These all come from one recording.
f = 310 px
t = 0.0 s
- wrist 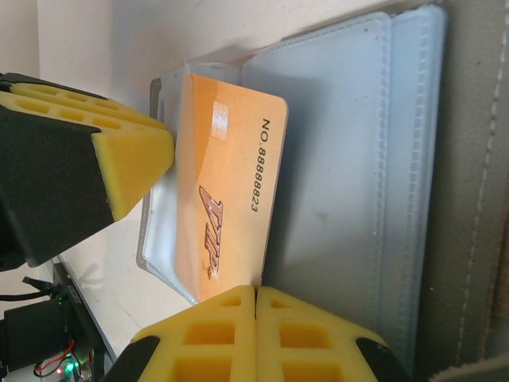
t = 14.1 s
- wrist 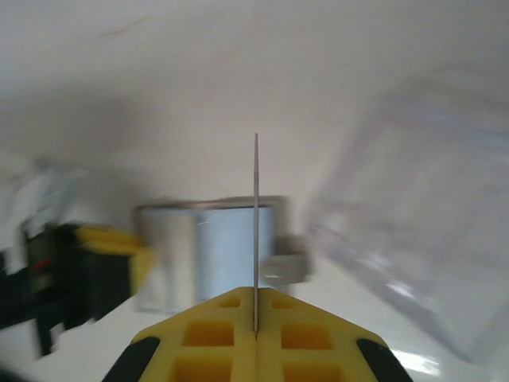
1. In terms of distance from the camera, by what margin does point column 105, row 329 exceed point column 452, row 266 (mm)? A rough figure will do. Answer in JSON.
{"result_mm": 131}
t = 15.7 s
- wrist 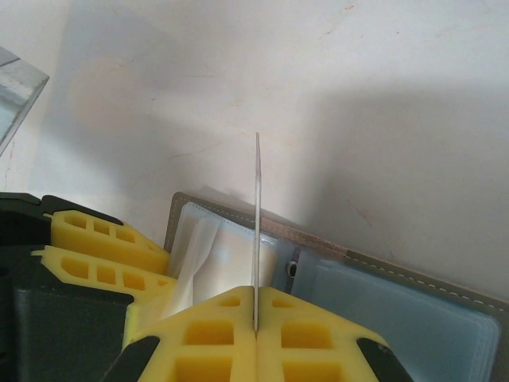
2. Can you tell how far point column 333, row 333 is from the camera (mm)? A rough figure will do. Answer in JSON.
{"result_mm": 66}
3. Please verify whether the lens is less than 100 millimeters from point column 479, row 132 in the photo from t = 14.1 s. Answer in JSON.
{"result": false}
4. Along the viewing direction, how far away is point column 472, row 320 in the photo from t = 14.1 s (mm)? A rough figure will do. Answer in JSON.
{"result_mm": 199}
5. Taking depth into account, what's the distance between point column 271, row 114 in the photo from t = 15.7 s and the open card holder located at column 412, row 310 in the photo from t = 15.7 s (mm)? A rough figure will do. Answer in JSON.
{"result_mm": 99}
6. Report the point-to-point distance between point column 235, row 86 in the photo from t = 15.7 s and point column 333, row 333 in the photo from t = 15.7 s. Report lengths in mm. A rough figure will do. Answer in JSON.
{"result_mm": 130}
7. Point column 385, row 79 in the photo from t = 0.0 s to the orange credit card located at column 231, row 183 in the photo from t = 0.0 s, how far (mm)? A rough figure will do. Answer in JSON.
{"result_mm": 49}
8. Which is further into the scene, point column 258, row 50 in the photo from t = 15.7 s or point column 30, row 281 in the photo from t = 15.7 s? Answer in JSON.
{"result": "point column 258, row 50 in the photo from t = 15.7 s"}
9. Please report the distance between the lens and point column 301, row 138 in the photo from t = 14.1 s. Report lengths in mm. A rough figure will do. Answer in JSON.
{"result_mm": 246}
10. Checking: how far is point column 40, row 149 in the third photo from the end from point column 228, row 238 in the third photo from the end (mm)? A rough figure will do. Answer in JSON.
{"result_mm": 66}
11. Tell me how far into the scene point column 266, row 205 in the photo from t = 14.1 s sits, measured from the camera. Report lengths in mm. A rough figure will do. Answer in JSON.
{"result_mm": 258}
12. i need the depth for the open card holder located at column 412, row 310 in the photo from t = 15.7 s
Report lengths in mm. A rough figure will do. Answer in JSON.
{"result_mm": 106}
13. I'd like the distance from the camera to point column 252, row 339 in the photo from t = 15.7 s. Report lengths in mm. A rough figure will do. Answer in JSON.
{"result_mm": 63}
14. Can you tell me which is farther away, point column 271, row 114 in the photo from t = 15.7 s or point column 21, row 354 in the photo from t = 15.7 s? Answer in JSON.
{"result": "point column 271, row 114 in the photo from t = 15.7 s"}
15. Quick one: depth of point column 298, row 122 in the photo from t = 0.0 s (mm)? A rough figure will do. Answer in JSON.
{"result_mm": 83}
